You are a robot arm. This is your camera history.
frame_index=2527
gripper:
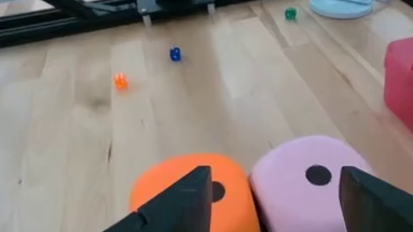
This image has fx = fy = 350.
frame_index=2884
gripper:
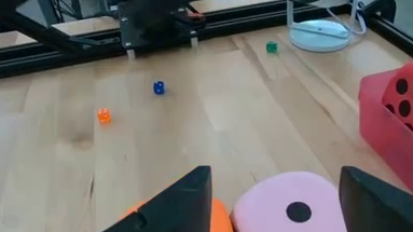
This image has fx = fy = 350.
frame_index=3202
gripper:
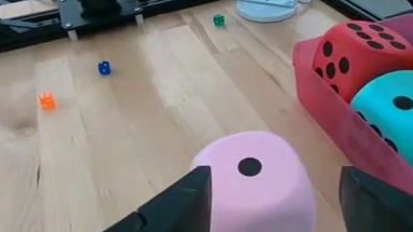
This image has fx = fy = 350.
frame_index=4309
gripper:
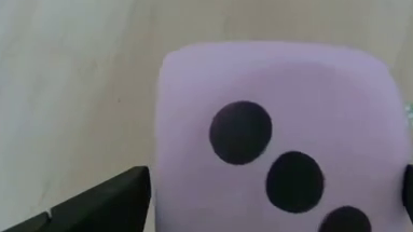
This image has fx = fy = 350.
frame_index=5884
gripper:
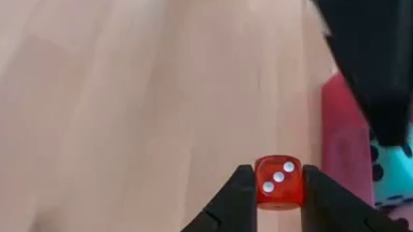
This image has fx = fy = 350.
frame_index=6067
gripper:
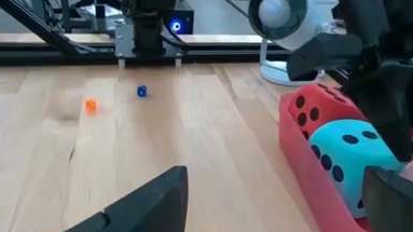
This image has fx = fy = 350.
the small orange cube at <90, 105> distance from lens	53.7cm
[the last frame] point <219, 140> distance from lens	48.2cm
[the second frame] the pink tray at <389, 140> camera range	33.0cm
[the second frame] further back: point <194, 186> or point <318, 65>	point <318, 65>
